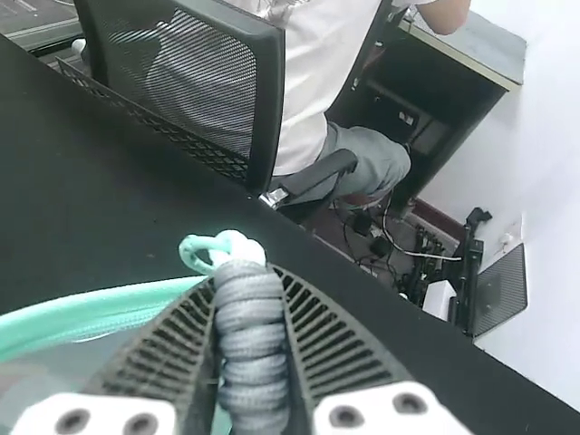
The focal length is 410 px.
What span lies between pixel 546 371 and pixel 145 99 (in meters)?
0.931

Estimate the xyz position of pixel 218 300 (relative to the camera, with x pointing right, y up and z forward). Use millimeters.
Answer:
(-18, -24, 110)

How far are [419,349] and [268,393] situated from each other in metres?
0.383

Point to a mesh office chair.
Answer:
(182, 81)

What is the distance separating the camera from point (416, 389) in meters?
0.079

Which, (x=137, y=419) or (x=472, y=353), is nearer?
(x=137, y=419)

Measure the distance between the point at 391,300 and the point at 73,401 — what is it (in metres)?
0.432

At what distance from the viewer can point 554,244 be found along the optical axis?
108.5 cm

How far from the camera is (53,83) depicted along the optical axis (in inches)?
20.46

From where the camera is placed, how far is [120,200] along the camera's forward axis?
1.428ft

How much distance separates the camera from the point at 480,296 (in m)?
1.263

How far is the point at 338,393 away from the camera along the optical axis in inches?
3.15

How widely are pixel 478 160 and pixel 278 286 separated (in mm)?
1452

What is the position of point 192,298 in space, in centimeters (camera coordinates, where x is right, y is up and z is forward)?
(-2.5, -2.3, 11.1)

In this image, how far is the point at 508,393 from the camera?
43.9cm

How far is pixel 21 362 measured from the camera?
0.303 m

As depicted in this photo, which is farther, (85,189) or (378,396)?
(85,189)

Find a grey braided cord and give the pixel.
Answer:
(246, 353)

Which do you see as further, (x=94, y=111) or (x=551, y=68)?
(x=551, y=68)
